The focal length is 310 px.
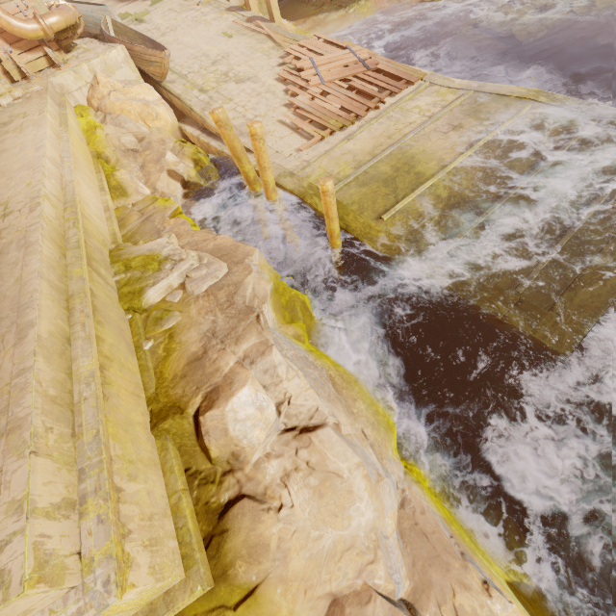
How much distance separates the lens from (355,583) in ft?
8.97

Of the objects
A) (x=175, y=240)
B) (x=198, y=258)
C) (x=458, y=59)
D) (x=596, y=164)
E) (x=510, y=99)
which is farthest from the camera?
(x=458, y=59)

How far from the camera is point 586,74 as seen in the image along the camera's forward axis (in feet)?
33.9

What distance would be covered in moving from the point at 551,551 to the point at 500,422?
1653 mm

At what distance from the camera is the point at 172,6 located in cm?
1558

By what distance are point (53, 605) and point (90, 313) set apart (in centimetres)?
272

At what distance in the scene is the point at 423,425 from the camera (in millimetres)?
4980

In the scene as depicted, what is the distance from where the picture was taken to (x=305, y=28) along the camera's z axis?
54.1 feet

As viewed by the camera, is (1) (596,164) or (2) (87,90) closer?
(1) (596,164)

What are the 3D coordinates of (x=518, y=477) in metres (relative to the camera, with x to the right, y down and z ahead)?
(3.11, 2.51, 4.56)

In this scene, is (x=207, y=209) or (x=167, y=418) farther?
(x=207, y=209)

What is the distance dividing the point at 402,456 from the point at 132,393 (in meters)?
3.58

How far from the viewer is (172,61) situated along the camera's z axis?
12.7 meters

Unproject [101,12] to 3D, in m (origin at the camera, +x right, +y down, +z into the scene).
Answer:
(-8.90, -12.75, 13.27)

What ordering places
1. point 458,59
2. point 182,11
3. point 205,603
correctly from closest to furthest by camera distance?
point 205,603 → point 458,59 → point 182,11

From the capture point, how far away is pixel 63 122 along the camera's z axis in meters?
8.30

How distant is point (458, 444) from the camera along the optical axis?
15.5ft

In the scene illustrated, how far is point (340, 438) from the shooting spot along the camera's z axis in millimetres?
3484

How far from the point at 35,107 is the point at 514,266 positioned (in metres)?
12.3

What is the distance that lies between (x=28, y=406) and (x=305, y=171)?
7855 mm

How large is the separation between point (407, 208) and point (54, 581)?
7.58 metres

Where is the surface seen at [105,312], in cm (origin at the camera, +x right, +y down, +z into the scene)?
(-273, 6, 415)

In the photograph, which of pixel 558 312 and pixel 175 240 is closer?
pixel 558 312
